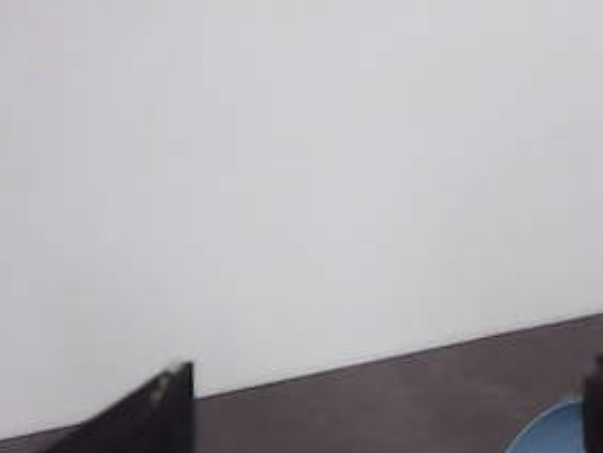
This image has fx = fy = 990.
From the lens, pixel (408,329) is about 96.3 cm away.
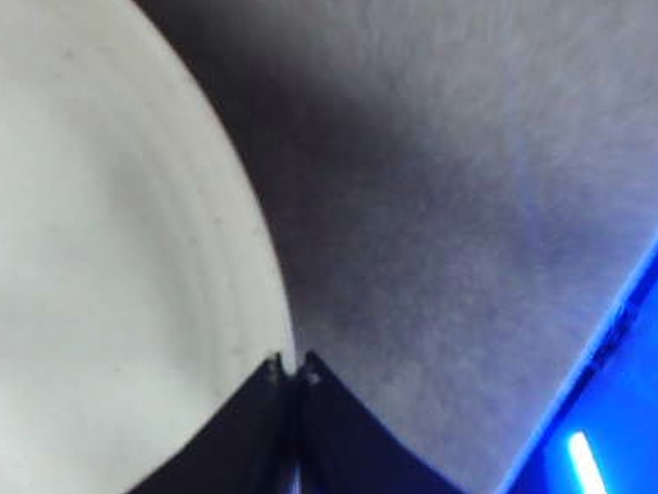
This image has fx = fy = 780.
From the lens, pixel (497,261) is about 19.3 cm away.
